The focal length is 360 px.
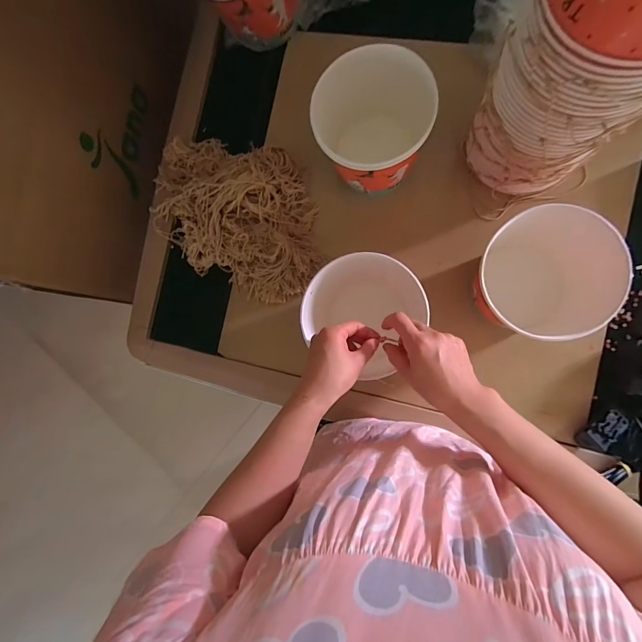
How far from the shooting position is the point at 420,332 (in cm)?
38.9

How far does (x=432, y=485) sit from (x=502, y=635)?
0.472 ft

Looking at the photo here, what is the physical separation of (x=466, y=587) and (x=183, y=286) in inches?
24.47

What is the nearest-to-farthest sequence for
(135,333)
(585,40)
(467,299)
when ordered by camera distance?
1. (585,40)
2. (467,299)
3. (135,333)

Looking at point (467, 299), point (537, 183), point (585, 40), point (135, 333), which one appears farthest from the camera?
point (135, 333)

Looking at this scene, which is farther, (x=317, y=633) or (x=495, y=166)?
(x=495, y=166)

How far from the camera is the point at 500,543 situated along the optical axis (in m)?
0.253

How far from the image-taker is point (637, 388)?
0.501m

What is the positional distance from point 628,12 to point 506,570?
410 millimetres

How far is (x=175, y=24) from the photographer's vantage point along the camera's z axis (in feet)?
2.443

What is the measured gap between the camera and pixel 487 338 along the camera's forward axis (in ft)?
1.866

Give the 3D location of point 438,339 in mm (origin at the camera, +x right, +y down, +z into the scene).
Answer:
(128, 21, 389)

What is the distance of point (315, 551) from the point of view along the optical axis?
0.243 meters

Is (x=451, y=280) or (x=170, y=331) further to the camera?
(x=170, y=331)

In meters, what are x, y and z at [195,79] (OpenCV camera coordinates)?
(-0.232, -0.447, 0.665)

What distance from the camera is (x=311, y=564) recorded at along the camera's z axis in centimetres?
23.6

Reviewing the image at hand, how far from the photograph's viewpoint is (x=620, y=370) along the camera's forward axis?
530 millimetres

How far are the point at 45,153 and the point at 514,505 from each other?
78.4 cm

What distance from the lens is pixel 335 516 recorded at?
26.7cm

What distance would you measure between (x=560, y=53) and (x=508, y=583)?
427 millimetres

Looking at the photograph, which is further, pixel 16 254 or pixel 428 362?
pixel 16 254

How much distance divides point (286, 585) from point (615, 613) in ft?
0.644

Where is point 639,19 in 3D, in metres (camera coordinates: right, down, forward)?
(0.239, -0.227, 0.270)
